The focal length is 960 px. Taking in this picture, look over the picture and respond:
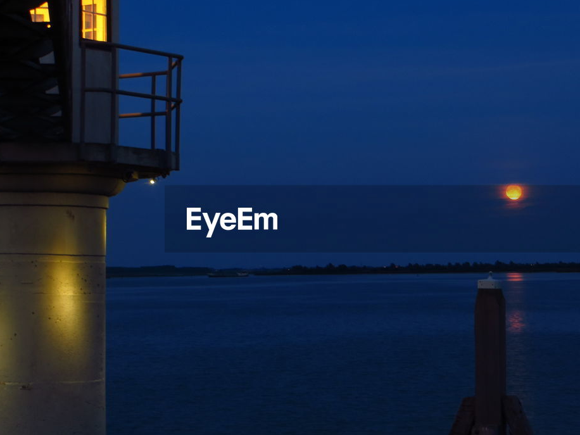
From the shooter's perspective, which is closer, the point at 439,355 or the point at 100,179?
the point at 100,179

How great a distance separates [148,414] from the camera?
33380 mm

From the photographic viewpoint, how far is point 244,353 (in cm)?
5820

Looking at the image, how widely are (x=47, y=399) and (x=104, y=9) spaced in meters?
4.24

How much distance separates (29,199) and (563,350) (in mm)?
53170

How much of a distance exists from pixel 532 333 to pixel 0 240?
221 ft

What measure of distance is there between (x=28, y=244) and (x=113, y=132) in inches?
57.7

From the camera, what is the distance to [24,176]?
9974 millimetres

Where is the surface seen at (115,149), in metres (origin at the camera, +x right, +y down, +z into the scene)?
(-1.79, -0.70, 9.88)

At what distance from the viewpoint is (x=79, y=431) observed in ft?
33.1

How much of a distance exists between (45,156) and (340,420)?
23.9 m

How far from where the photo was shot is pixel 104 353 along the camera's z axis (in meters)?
10.4

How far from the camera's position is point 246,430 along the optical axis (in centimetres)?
3018

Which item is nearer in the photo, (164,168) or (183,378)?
(164,168)

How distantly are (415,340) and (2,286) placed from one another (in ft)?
194

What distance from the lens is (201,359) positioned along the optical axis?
55.1 m

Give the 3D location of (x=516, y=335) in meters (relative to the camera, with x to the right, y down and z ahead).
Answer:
(16.71, 8.74, 71.12)

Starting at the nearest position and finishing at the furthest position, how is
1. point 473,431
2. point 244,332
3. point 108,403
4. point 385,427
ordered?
point 473,431, point 385,427, point 108,403, point 244,332

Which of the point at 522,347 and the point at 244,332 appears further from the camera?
the point at 244,332

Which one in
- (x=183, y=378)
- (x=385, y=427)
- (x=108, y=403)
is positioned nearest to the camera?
(x=385, y=427)

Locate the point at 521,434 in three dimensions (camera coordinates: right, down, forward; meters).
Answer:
(2.12, 1.99, 8.82)

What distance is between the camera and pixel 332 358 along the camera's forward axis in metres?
54.1

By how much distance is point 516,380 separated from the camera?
145 ft
